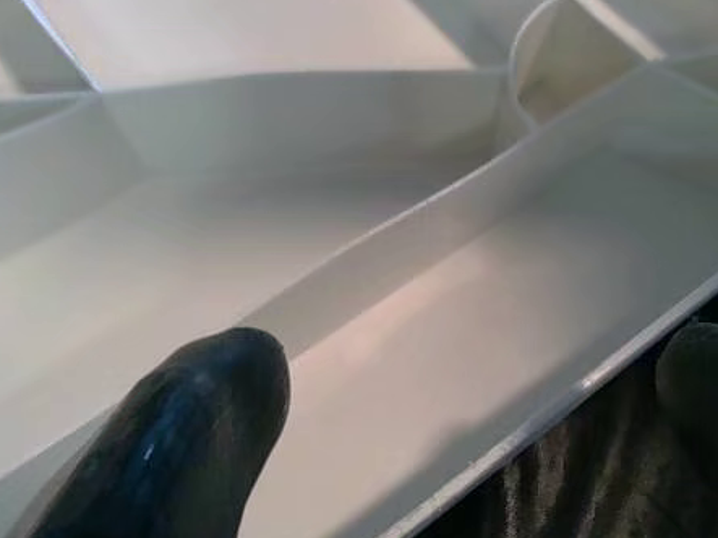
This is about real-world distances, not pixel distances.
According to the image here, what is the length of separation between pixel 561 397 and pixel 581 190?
2.35 inches

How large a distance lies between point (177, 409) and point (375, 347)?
0.081 meters

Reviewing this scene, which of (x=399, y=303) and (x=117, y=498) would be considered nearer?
(x=117, y=498)

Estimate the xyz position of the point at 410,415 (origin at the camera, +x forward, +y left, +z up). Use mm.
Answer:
(138, -11, -31)

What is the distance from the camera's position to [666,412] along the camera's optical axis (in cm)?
9.5

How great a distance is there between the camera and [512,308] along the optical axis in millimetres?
152

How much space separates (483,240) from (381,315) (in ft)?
0.105

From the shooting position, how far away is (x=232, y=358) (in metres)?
0.085

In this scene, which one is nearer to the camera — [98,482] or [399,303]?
[98,482]

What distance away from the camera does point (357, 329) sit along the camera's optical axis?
0.494 ft

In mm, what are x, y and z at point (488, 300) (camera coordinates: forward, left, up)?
(153, -31, -8)

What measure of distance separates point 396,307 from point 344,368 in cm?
1.9

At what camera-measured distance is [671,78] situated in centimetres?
15.5

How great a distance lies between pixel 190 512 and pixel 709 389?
0.217 feet

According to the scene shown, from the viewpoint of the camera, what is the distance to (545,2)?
0.586 feet

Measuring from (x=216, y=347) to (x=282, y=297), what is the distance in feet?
0.184

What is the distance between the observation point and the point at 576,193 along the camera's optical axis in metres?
0.165

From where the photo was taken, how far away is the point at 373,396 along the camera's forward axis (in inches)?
5.58

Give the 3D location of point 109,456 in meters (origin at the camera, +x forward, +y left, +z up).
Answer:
(0.065, 0.024, -0.018)

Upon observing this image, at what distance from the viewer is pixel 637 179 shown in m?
0.165
